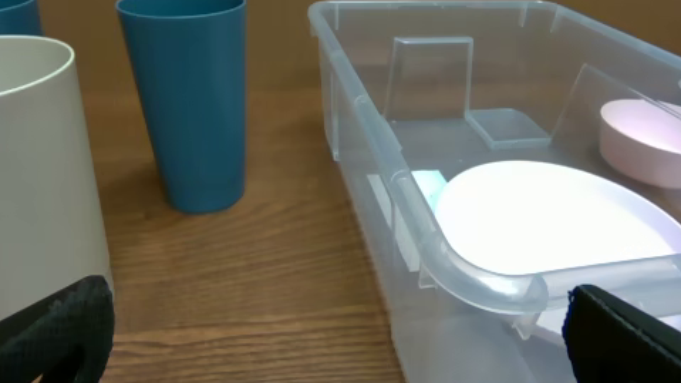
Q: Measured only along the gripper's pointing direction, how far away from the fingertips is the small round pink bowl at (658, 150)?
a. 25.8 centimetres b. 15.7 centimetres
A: a
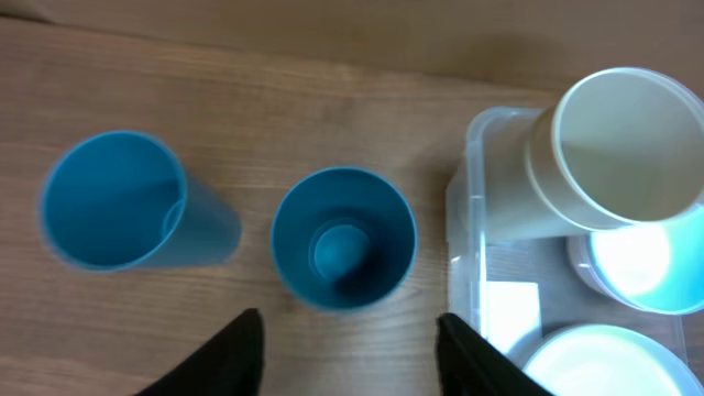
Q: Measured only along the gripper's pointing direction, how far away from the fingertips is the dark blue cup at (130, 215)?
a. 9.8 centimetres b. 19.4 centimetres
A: b
